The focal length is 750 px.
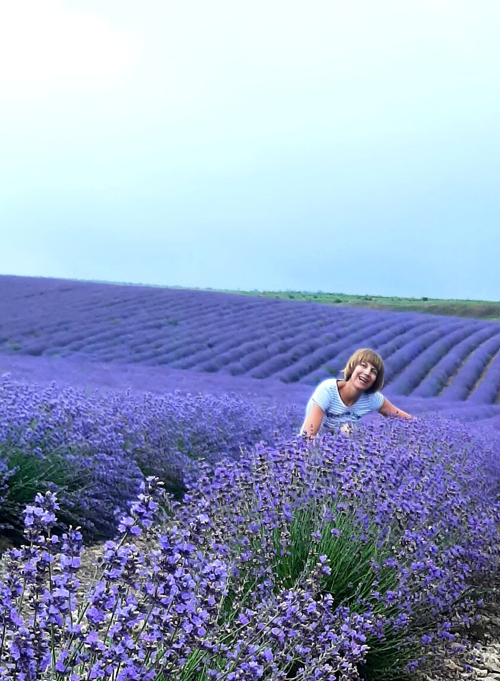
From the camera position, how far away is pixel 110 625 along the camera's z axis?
1.43m

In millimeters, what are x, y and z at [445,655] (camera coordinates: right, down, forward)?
(695, 1121, 2665)

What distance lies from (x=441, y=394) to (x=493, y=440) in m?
6.10

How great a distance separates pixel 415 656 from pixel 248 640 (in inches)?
45.2

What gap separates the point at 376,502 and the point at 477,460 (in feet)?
6.70

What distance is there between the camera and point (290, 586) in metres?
2.47

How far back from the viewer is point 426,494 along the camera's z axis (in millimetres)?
2893

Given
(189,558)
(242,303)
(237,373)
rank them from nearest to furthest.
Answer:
(189,558)
(237,373)
(242,303)

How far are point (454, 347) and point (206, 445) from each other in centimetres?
1115

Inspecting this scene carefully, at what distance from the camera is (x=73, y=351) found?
12.4 meters

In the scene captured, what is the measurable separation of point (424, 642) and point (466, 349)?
13072mm

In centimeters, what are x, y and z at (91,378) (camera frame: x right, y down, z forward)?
(-166, 40, 785)

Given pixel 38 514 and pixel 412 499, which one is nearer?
pixel 38 514

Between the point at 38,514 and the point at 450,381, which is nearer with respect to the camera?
the point at 38,514

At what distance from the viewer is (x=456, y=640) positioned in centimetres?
304

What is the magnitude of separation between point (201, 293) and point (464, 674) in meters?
18.0

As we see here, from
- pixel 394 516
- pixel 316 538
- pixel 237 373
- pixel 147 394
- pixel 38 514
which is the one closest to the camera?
pixel 38 514

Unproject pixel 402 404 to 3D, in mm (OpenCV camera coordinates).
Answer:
(1806, 757, 8868)

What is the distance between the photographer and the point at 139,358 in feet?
39.0

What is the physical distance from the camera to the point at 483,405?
9.88 metres

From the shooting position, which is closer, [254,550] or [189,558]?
[189,558]

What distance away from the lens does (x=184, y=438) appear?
482 cm

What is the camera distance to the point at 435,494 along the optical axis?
2.98 m
